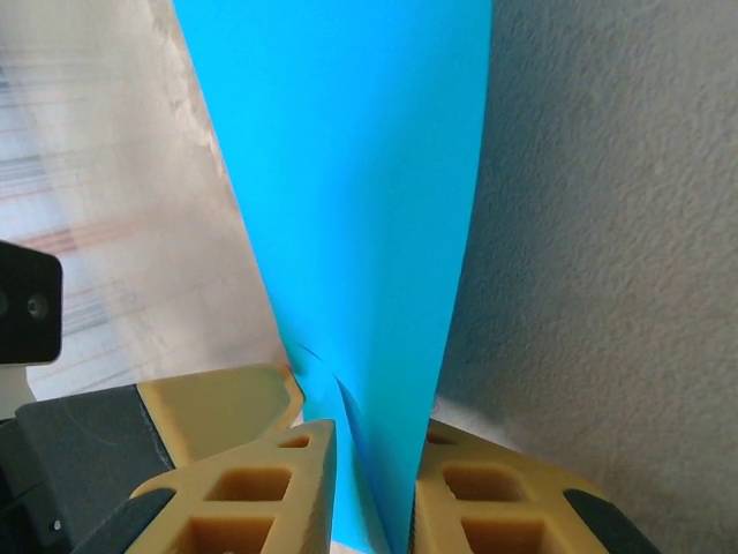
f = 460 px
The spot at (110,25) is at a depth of nineteen centimetres.
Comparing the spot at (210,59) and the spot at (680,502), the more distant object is the spot at (210,59).
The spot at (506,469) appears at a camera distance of seven centimetres.
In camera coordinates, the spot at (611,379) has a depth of seven centimetres.
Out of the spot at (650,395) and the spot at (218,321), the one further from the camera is the spot at (218,321).
